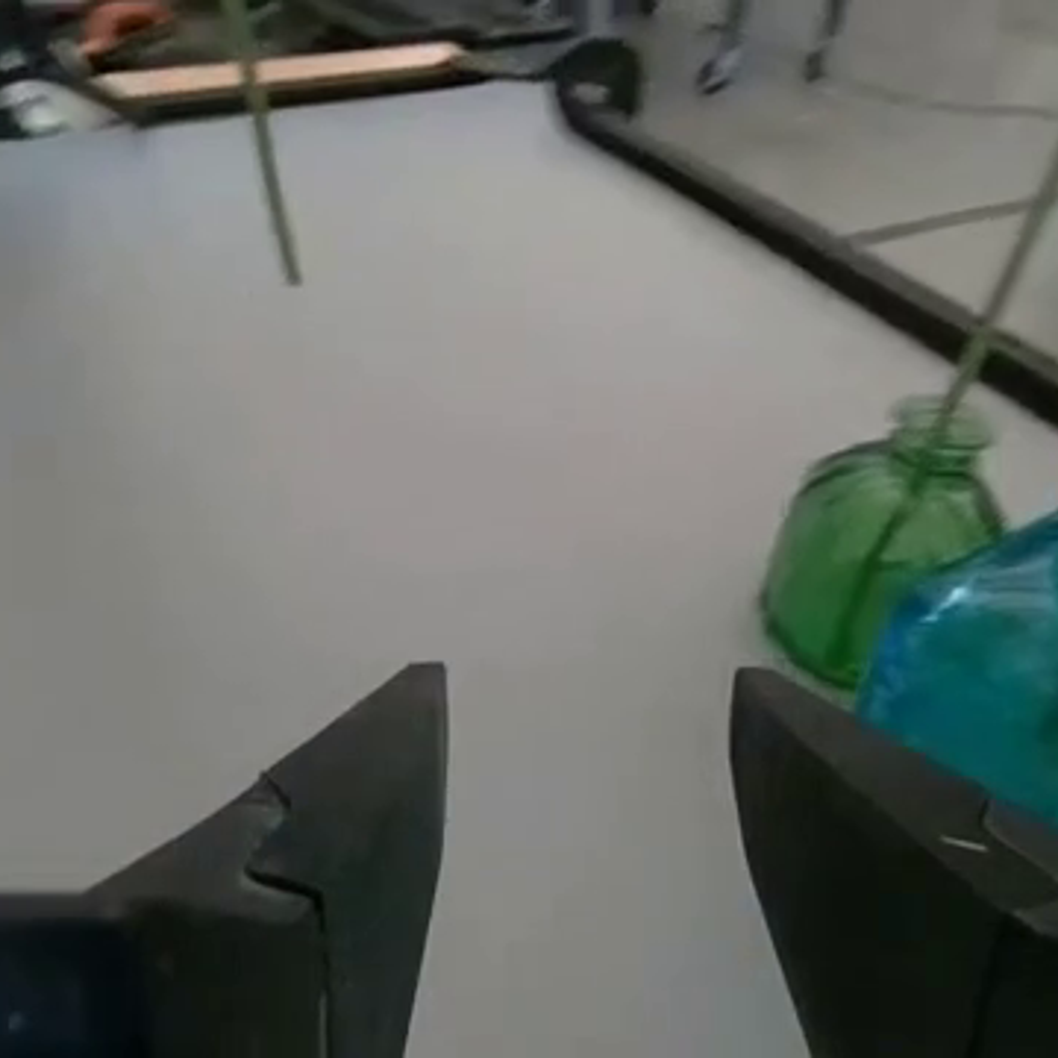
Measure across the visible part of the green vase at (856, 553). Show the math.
Actual span ~ 8.7 cm
Opposite edges: (775, 640), (981, 422)
Apparent span = sqrt((981 - 775)**2 + (640 - 422)**2) = 300 px
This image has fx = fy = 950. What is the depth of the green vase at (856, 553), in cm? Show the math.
Depth = focal length * actual span / apparent span = 950 * 8.7 / 300 = 27.6 cm
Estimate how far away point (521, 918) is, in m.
0.227
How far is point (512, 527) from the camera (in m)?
0.332
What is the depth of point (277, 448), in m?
0.356
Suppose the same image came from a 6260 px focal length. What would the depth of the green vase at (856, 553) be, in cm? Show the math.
Depth = focal length * actual span / apparent span = 6260 * 8.7 / 300 = 181.5 cm
